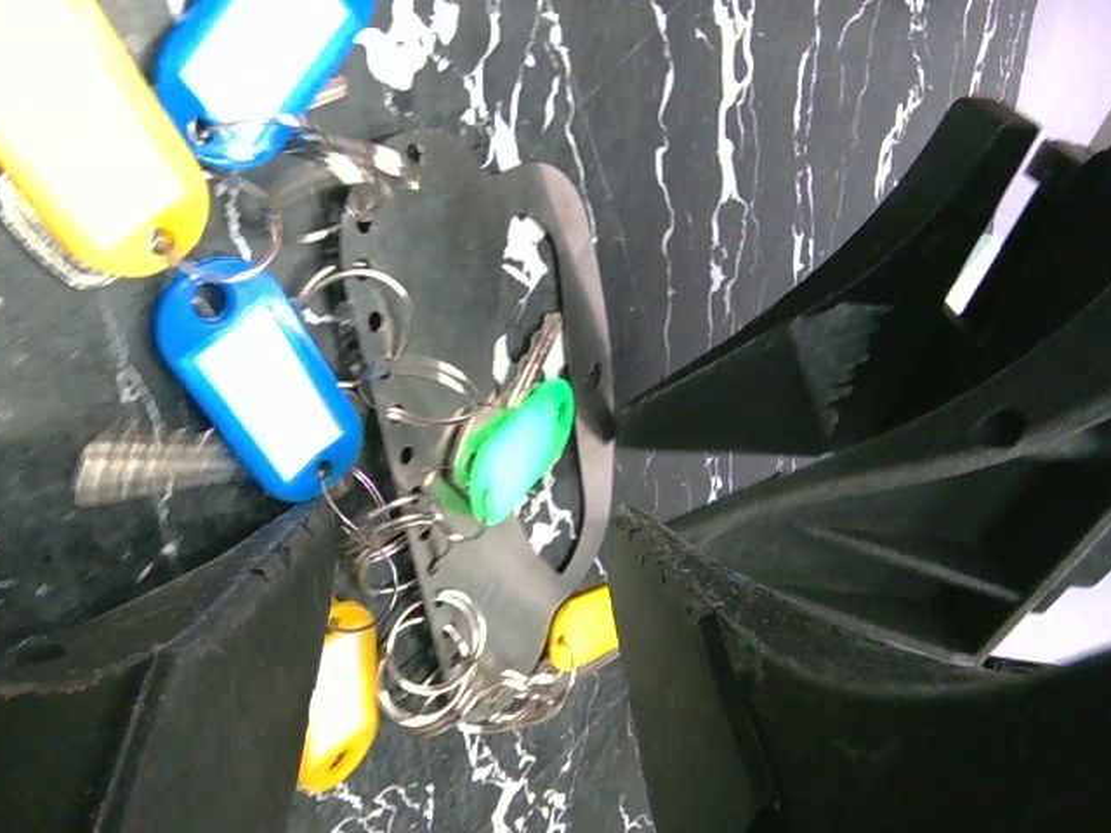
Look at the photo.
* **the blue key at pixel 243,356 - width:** 2.1 centimetres
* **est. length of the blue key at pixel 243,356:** 4.6 centimetres
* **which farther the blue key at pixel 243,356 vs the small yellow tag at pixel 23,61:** the blue key
